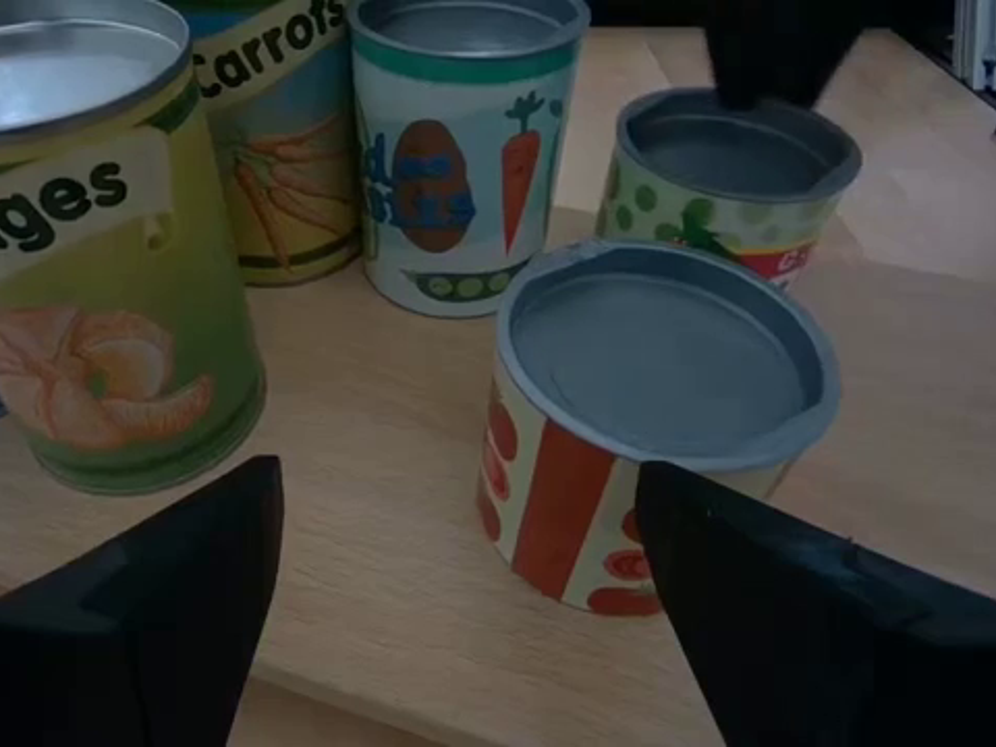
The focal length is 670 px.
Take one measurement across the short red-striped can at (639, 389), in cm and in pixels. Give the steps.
Real size ≈ 8.1 cm
Edge pixels: (494, 542), (749, 274)
Apparent size = √((749 - 494)² + (542 - 274)²) = 370 px
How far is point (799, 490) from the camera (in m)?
0.176
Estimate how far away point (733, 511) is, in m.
0.085
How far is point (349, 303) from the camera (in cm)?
22.9
